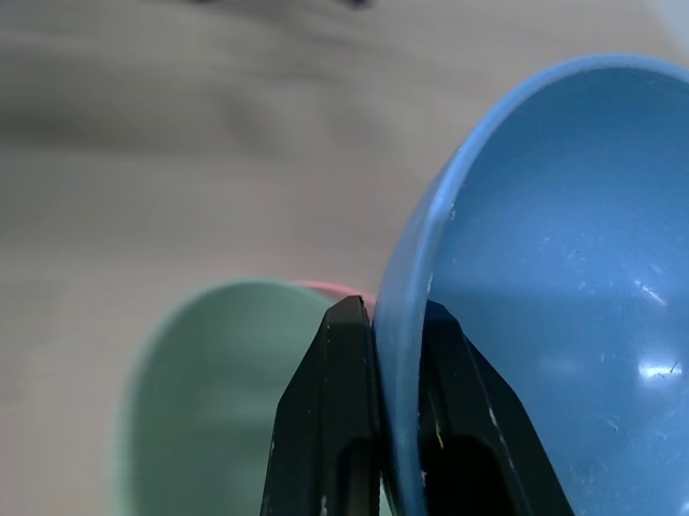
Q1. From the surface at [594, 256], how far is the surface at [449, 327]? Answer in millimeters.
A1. 88 millimeters

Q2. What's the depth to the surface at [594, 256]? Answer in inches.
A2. 5.2 inches

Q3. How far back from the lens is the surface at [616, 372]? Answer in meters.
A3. 0.134 meters

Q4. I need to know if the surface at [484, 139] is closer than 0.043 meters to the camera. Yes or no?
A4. no

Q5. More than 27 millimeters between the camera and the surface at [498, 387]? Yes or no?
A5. yes

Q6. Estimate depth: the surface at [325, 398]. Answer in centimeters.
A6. 6.2 centimeters

